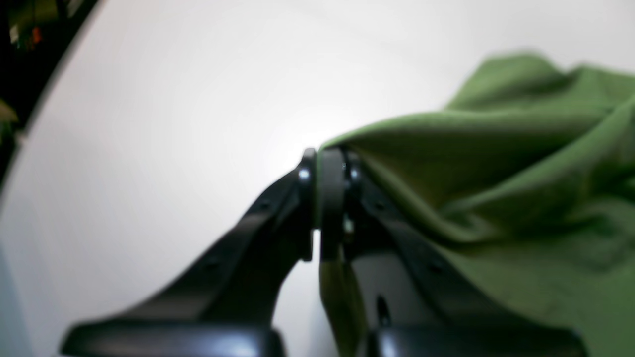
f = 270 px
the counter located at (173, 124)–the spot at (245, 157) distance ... 3.7 inches.
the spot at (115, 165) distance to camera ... 10.5 inches.
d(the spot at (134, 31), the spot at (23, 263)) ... 11.6 inches.
